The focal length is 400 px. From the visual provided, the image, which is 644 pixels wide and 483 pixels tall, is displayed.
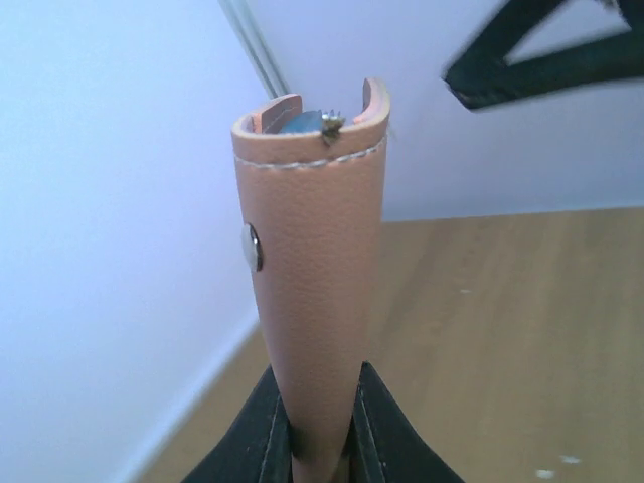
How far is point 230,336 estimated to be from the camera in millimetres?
628

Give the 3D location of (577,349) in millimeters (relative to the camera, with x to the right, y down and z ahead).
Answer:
(241, 98, 367)

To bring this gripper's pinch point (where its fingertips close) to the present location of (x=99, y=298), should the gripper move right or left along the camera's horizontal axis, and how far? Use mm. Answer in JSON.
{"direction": "left", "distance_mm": 277}

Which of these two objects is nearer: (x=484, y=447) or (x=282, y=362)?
(x=282, y=362)

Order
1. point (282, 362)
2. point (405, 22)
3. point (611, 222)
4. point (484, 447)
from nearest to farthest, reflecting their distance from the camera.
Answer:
point (282, 362) < point (484, 447) < point (611, 222) < point (405, 22)

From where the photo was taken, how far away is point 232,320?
0.63 m

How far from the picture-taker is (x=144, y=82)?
532 millimetres

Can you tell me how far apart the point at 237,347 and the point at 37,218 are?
323mm

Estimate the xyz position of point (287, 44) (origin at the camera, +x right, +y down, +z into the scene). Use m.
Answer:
(-0.054, -0.329, 0.642)

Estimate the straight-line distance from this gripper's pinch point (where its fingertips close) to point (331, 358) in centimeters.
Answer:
3.6

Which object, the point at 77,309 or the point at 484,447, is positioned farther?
the point at 77,309

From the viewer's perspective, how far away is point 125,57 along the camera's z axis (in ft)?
1.68

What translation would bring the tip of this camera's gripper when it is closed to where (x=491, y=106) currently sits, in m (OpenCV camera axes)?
(0.053, -0.078, 0.027)

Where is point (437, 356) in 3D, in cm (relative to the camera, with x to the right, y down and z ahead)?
(12.8, 12.2, 43.3)

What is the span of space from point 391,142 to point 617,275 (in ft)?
1.22

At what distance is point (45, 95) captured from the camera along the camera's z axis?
1.468 feet

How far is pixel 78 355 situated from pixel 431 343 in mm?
418

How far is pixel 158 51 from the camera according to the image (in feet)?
1.79

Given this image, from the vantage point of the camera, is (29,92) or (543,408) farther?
(29,92)

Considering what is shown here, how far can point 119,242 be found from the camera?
0.51m

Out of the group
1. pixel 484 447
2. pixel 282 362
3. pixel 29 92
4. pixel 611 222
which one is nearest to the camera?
pixel 282 362

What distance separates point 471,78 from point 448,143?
51.0cm

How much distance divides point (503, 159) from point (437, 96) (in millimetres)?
133

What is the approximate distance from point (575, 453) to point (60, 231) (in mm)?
556

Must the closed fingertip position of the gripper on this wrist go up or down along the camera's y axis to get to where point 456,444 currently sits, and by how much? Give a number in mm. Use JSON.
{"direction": "down", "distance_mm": 143}

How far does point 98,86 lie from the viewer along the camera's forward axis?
0.49 m

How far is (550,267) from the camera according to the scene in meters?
0.46
